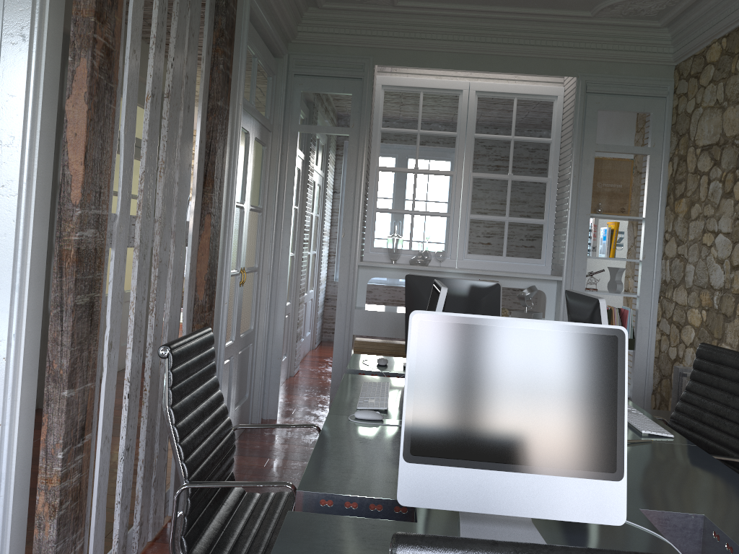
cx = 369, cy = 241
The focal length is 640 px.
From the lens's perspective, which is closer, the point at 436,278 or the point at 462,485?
the point at 462,485

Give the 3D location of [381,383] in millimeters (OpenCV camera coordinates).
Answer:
(52, 624, 2804)

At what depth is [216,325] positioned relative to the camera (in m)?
3.35

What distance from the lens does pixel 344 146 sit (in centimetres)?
857

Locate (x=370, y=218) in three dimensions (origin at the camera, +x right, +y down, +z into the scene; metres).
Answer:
(0.01, -0.18, 5.02)

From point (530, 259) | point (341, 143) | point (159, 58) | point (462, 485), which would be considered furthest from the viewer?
point (341, 143)

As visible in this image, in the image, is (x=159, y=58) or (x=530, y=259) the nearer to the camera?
(x=159, y=58)

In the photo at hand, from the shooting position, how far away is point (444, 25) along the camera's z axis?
15.0ft

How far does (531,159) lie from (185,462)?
152 inches

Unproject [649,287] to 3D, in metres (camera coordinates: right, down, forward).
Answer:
(2.01, 0.33, 4.59)

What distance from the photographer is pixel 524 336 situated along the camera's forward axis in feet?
4.65

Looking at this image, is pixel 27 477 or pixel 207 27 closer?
pixel 27 477

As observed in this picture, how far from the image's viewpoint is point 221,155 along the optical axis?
3203mm

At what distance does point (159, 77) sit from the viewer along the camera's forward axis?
8.04ft

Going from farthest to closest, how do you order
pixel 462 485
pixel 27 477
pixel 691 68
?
pixel 691 68 → pixel 27 477 → pixel 462 485

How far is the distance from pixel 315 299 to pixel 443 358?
20.8 ft

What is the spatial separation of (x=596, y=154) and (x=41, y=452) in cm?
578

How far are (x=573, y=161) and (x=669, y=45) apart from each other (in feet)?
3.41

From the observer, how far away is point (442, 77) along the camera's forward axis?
5.04 m

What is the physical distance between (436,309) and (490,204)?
2.82 m

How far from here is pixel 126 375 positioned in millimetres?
2378

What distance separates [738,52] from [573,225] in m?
1.49

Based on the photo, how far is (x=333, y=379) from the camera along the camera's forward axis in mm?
4695
